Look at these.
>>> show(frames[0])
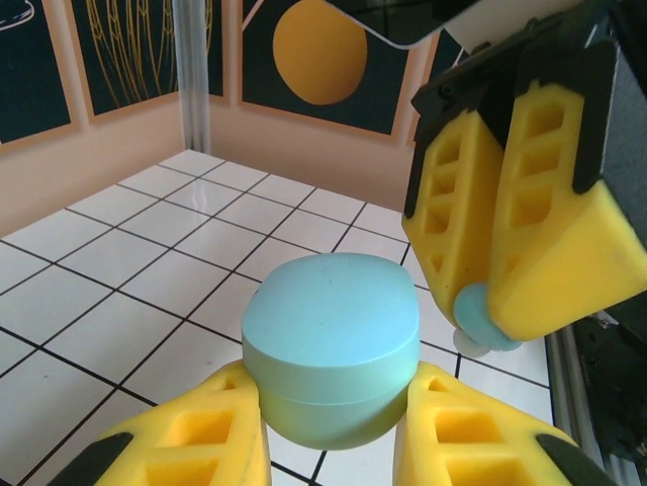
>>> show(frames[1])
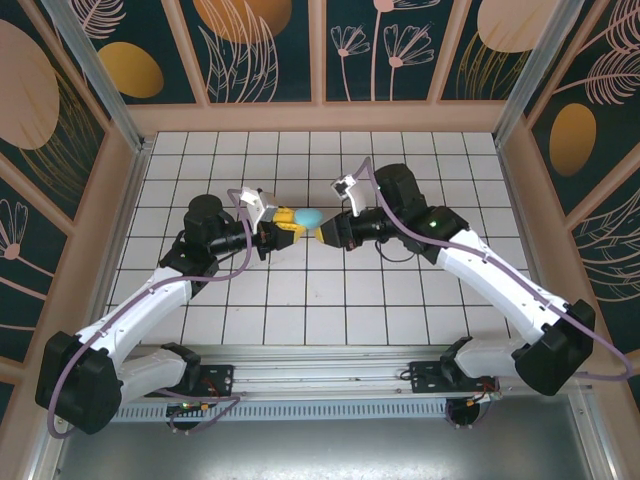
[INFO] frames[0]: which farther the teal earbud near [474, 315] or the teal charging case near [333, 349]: the teal earbud
